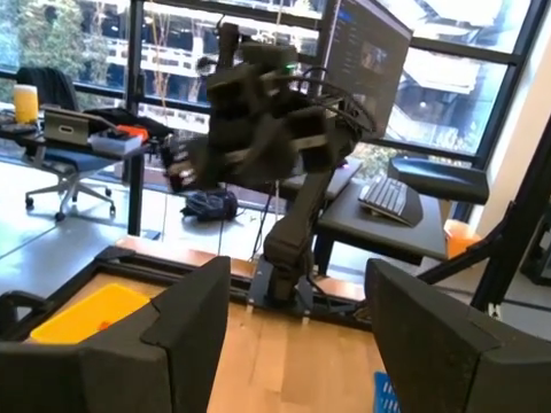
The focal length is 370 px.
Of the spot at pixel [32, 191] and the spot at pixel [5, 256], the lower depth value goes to the spot at pixel [5, 256].
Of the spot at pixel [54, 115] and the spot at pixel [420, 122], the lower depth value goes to the spot at pixel [54, 115].
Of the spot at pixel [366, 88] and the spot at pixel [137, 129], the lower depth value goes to the spot at pixel [366, 88].
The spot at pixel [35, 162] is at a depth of 9.0 ft.
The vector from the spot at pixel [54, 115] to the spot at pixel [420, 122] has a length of 9.5 ft.
